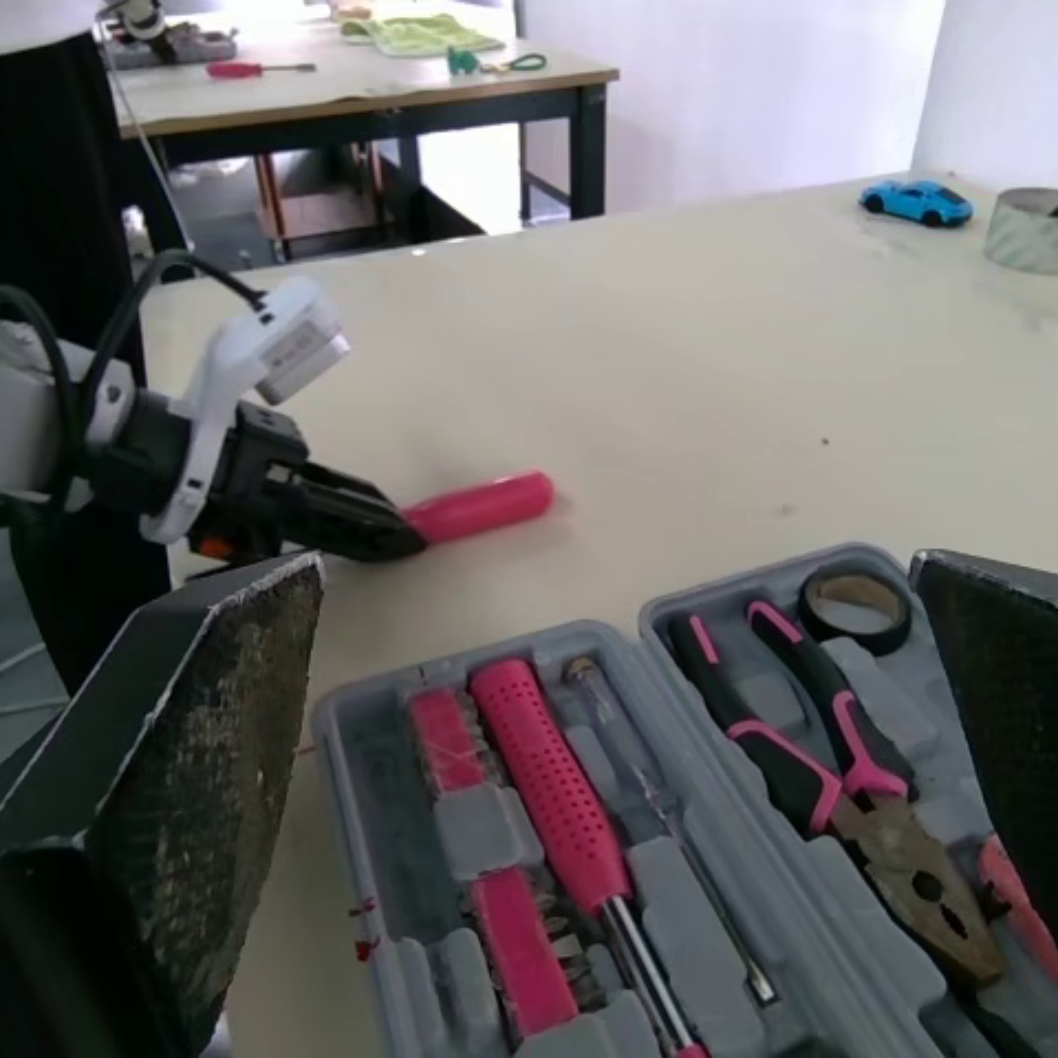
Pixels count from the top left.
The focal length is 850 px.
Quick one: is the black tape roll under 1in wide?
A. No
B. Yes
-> A
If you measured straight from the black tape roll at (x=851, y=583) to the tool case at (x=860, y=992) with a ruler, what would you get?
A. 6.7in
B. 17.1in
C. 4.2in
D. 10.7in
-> A
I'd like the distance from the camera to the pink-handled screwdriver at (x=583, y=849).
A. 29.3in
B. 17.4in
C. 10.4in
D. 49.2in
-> C
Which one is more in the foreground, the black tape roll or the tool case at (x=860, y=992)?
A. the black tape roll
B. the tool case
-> B
